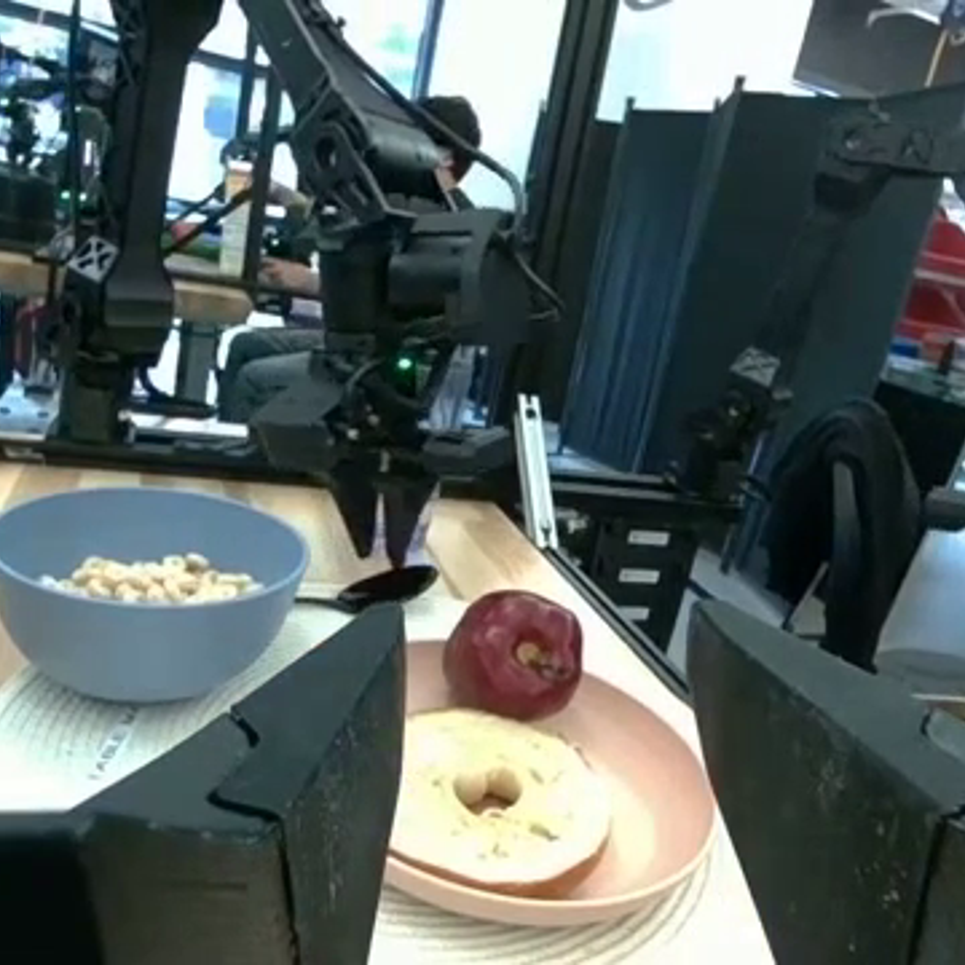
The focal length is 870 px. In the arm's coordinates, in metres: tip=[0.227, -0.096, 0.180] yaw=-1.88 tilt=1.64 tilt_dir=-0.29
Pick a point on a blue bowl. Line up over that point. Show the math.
Blue bowl: at (130, 652)
Going straight down, the gripper lands: below the image
Error right in the image: about -0.132 m
Error up in the image: about 0.241 m
Image right, in the arm's axes = (cos(yaw), sin(yaw)) = (cos(-1.88), sin(-1.88)) = (-0.304, -0.953)
Image up, in the arm's axes = (-sin(yaw), cos(yaw)) = (0.953, -0.304)
Move = error right * image right + error up * image up = -0.132 * (-0.304, -0.953) + 0.241 * (0.953, -0.304) = (0.270, 0.053) m
Target = tip + move = (0.227, -0.096) + (0.270, 0.053) = (0.497, -0.043) m
Distance to move = sqrt(0.270^2 + 0.053^2) = 0.275 m
Lined up before moving (within 0.02 m)? 0.275 >= 0.02, so no
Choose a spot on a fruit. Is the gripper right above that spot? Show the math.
Fruit: at (510, 652)
Going straight down, the gripper lands: below the image
Error right in the image: about 0.035 m
Error up in the image: about 0.276 m
Image right, in the arm's axes = (cos(yaw), sin(yaw)) = (cos(-1.88), sin(-1.88)) = (-0.304, -0.953)
Image up, in the arm's axes = (-sin(yaw), cos(yaw)) = (0.953, -0.304)
Move = error right * image right + error up * image up = 0.035 * (-0.304, -0.953) + 0.276 * (0.953, -0.304) = (0.252, -0.117) m
Target = tip + move = (0.227, -0.096) + (0.252, -0.117) = (0.479, -0.213) m
Distance to move = sqrt(0.252^2 + (-0.117)^2) = 0.278 m
Lined up (within 0.02 m)? 0.278 >= 0.02, so no
